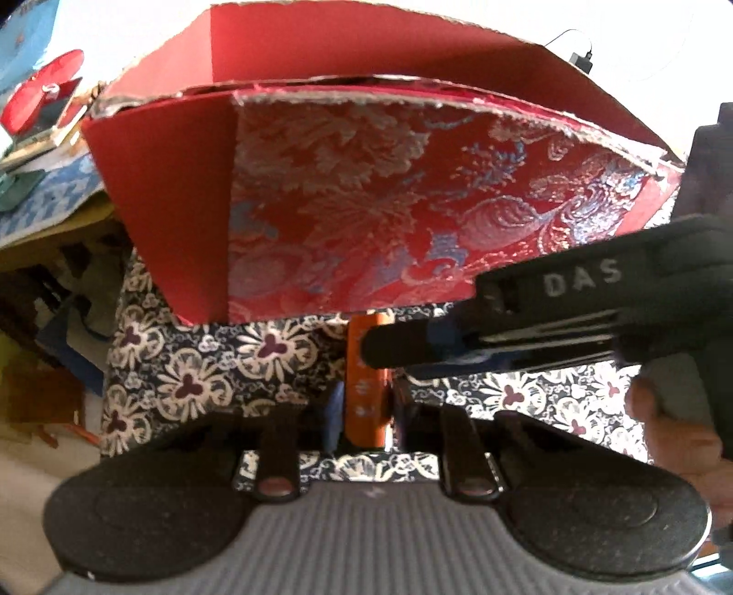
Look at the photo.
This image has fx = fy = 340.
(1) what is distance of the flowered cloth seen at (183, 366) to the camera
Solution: ~158 mm
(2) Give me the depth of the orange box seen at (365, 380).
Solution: ~141 mm
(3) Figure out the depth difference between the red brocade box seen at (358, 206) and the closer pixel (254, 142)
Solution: ~34 mm
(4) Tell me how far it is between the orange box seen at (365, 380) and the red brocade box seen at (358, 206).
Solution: ~70 mm
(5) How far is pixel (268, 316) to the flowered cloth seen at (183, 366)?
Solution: ~55 mm
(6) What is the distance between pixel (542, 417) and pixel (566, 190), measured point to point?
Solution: ~127 mm
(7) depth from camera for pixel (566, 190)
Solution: ~131 mm
